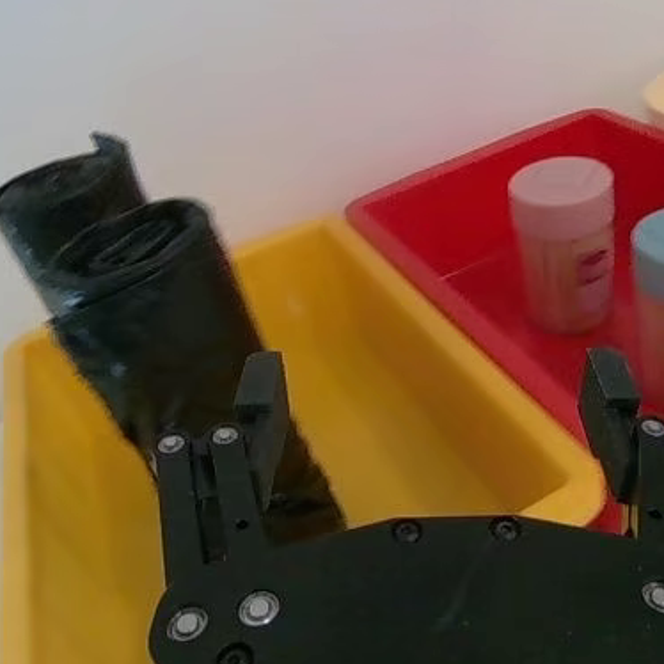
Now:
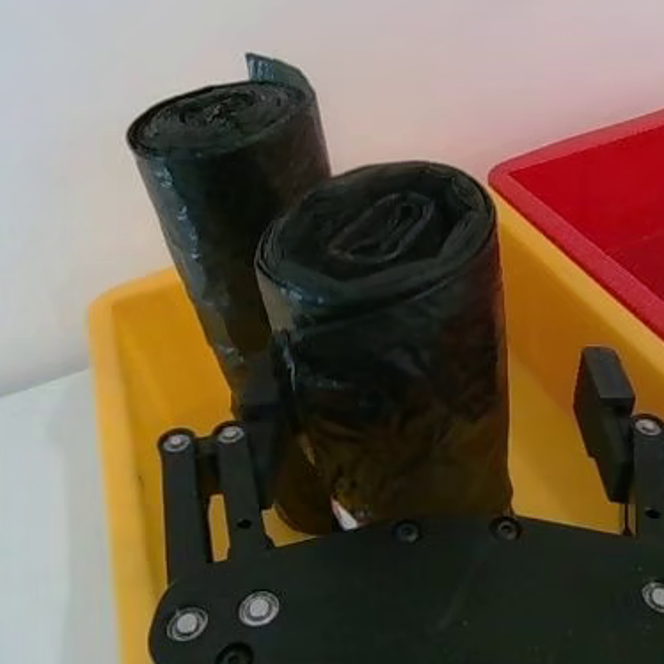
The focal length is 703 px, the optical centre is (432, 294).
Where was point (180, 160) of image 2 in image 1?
[20, 214]
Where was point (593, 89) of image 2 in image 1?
[449, 129]
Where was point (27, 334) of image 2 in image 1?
out of view
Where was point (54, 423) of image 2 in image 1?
out of view
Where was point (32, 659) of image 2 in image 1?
out of view
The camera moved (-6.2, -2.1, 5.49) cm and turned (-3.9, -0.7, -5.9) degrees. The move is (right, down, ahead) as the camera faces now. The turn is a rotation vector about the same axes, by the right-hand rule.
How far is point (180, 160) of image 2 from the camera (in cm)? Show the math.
Match in image 1: (20, 214)
Lens distortion: small
With the camera's turn undone = (20, 214) rotated by (3.9, 0.7, 5.9) degrees = (39, 124)
Disparity in x = 39 − 180 = -141 px
Pixels from centre = 39 − 432 = -393 px
Depth = (focal length × move right − pixels from centre × move ahead) / disparity = (703 × (-6.2) − (-393) × 5.49) / (-141) = (-4358.6 − (-2157.57)) / (-141) = -2201.03 / (-141) = 15.6 cm
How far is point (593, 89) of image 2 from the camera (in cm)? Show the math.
Match in image 1: (449, 129)
Lens distortion: small
With the camera's turn undone = (449, 129) rotated by (3.9, 0.7, 5.9) degrees = (478, 81)
Disparity in x = 478 − 593 = -115 px
Pixels from centre = 478 − 432 = 46 px
Depth = (focal length × move right − pixels from centre × move ahead) / disparity = (703 × (-6.2) − 46 × 5.49) / (-115) = (-4358.6 − 252.54) / (-115) = -4611.14 / (-115) = 40.1 cm
